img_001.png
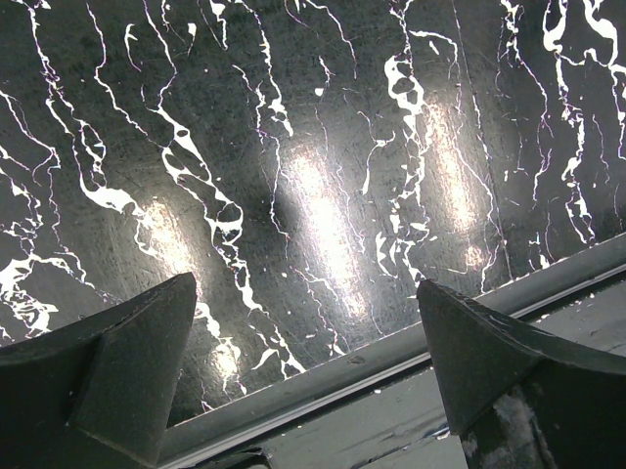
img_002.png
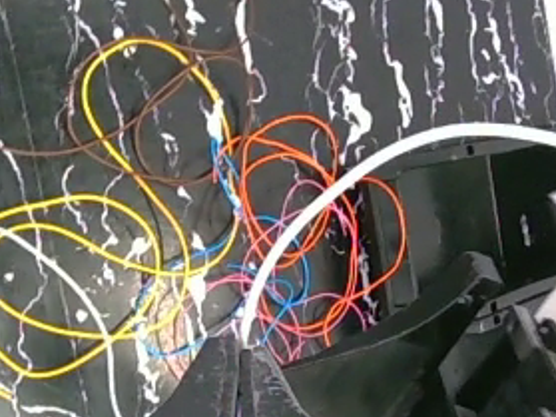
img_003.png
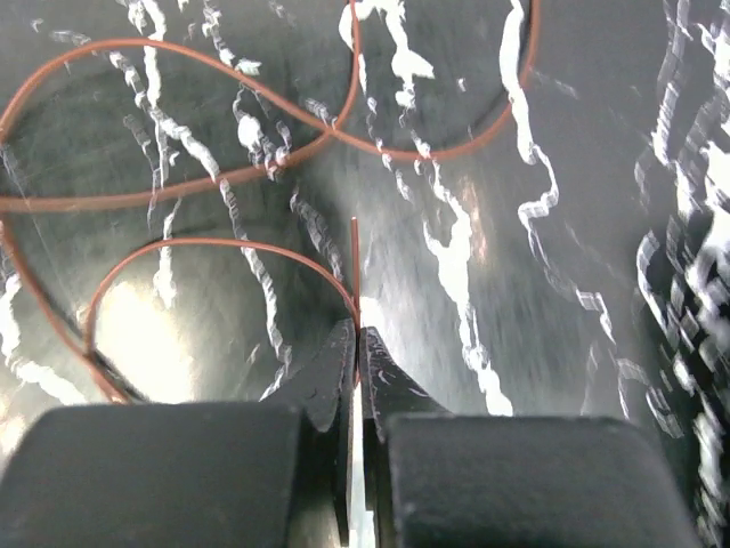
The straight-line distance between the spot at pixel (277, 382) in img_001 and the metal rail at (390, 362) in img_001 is 9.6 cm.
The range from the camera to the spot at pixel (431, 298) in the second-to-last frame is 31.6 cm.
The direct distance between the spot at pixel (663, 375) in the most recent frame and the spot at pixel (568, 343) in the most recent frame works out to 5.4 cm.
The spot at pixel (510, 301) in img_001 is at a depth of 33.0 cm.
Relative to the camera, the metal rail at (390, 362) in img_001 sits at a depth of 32.0 cm.
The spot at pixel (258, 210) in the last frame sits 14.7 cm from the camera.
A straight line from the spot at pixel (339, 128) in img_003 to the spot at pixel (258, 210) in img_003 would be 3.8 cm long.
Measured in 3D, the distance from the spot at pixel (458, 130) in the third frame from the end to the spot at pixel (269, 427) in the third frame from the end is 27.9 cm.
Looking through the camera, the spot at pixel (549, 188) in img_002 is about 63.7 cm away.
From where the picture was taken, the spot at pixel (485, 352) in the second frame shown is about 31.3 cm away.
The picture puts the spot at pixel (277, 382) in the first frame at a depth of 30.0 cm.
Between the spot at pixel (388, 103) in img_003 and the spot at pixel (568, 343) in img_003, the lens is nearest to the spot at pixel (388, 103) in img_003.
